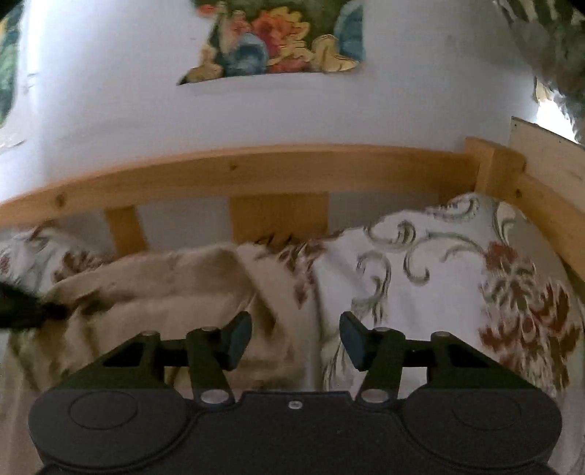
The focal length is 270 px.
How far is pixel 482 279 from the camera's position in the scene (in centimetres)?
18.1

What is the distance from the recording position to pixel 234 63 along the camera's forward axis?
10.85 inches

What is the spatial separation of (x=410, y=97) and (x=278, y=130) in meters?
0.184

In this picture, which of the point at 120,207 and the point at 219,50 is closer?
the point at 219,50

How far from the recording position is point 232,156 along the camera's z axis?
28.7cm

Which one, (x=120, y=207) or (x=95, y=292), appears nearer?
(x=95, y=292)

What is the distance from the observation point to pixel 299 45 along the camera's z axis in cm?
26.6

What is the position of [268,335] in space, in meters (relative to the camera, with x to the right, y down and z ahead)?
(-0.020, 0.063, 0.198)

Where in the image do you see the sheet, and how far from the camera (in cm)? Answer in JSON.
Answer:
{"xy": [456, 277], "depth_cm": 19.1}

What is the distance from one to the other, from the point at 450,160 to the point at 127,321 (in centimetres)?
38.4

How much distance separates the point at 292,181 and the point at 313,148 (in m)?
0.045

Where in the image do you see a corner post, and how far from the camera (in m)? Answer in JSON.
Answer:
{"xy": [490, 164], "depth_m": 0.260}

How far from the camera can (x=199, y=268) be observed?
0.718ft

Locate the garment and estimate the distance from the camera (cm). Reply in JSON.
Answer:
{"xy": [175, 288], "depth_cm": 21.7}

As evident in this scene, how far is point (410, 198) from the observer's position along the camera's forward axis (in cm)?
30.9

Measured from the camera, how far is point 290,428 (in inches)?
1.81

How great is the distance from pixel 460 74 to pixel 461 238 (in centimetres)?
26.2

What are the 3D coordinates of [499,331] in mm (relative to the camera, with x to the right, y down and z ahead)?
(155, 61, 159)

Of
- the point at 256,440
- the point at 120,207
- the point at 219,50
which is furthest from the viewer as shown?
the point at 120,207

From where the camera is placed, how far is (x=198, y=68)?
27.4cm
